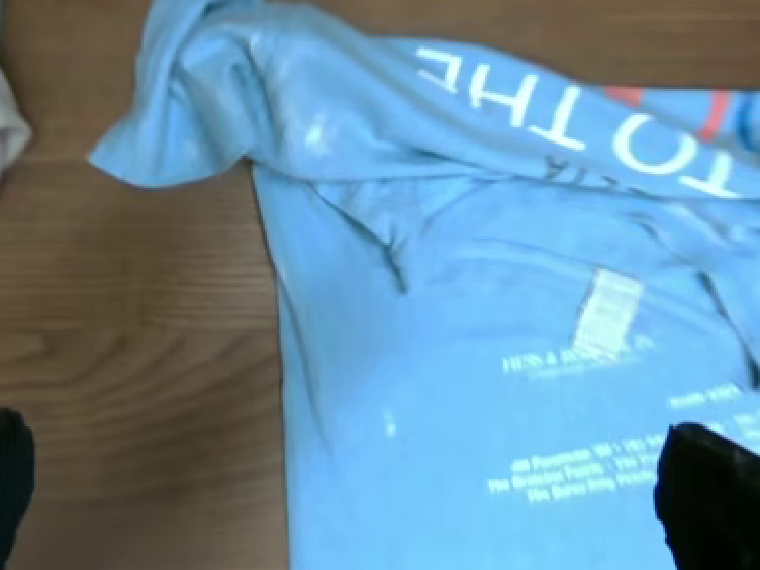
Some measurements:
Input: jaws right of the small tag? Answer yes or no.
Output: No
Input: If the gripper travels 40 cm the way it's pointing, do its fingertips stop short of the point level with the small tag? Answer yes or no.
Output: No
